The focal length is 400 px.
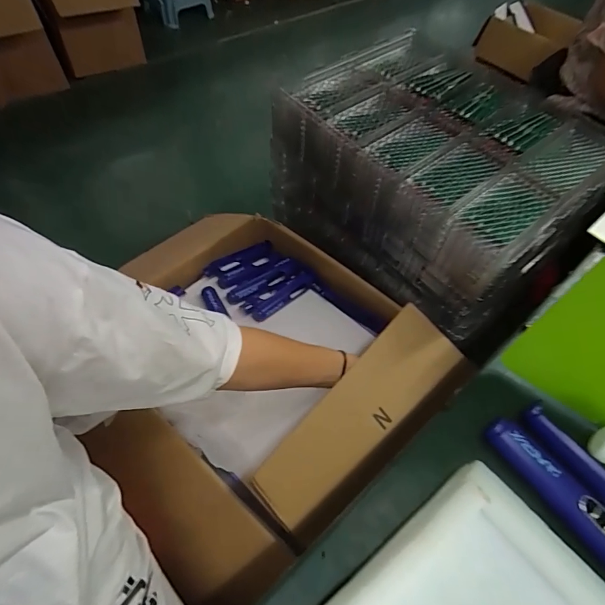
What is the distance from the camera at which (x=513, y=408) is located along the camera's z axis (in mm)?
395

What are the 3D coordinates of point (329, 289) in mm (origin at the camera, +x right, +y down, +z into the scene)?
(57, -28, 841)

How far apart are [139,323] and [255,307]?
0.454 meters

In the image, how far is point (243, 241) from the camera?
0.867 m

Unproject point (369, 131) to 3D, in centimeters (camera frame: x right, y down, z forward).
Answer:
(12.8, -32.4, 74.7)

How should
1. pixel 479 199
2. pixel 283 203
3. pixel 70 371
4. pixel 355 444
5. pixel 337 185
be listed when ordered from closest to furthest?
pixel 70 371 → pixel 355 444 → pixel 479 199 → pixel 337 185 → pixel 283 203

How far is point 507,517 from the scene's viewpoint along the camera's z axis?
0.309 meters

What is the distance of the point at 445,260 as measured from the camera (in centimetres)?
65.6

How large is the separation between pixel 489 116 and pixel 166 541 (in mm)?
914

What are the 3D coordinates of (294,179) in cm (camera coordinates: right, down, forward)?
(-1.7, -27.1, 87.0)

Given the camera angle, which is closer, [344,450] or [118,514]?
[118,514]

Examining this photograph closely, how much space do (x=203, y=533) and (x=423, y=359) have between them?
40.8 centimetres

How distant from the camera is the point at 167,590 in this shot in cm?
48.8

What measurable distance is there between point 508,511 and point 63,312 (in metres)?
0.357

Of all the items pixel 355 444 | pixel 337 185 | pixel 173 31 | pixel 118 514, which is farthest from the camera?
pixel 173 31

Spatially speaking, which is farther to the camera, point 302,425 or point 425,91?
point 425,91

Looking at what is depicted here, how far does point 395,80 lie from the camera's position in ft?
2.717

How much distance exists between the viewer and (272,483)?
0.614 meters

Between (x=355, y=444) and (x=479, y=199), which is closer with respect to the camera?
(x=355, y=444)

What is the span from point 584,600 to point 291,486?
39.7cm

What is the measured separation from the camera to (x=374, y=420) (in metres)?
0.571

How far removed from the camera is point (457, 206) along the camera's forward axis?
2.103ft

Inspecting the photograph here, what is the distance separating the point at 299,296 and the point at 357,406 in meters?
0.318
